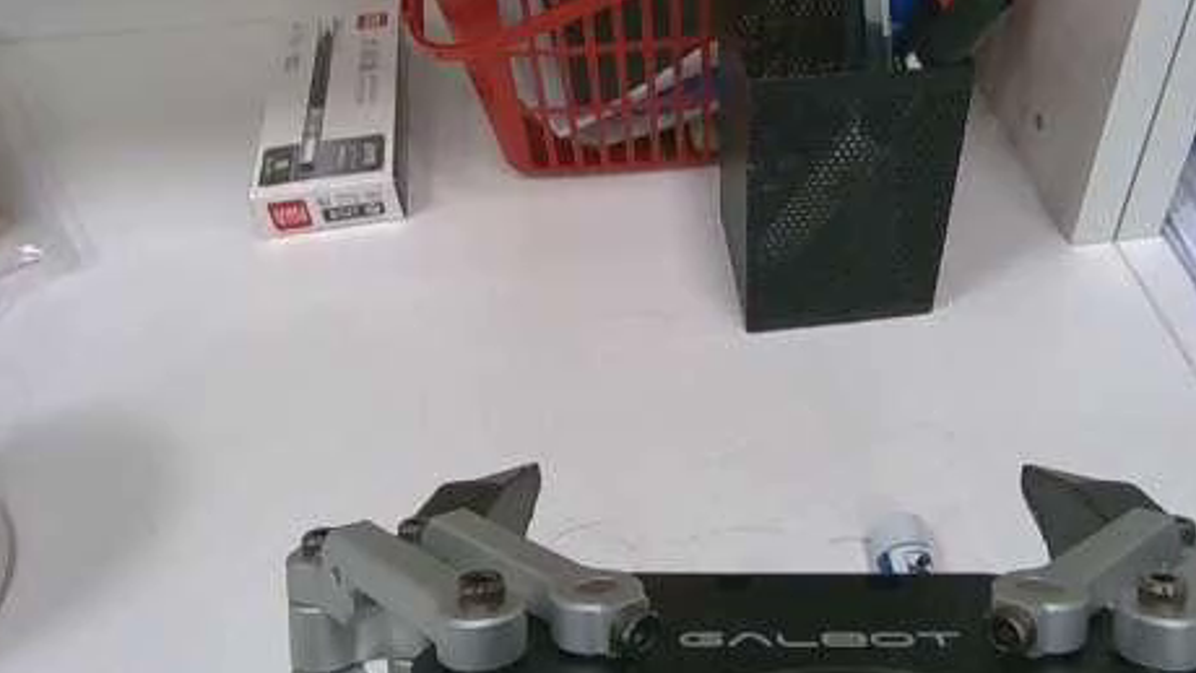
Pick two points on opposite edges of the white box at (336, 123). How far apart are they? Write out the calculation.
Physical size ≈ 6.2 cm
Opposite edges: (263, 123), (404, 123)
Size in the image = 404 − 263 = 141 px
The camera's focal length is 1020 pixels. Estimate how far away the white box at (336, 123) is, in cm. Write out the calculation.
Depth = focal length × physical size / size in the image = 1020 × 6.2 / 141 = 44.9 cm
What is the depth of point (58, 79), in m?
0.505
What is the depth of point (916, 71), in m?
0.309
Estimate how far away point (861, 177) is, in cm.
33.3
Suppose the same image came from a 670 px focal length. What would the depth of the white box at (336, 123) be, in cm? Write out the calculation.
Depth = focal length × physical size / size in the image = 670 × 6.2 / 141 = 29.5 cm
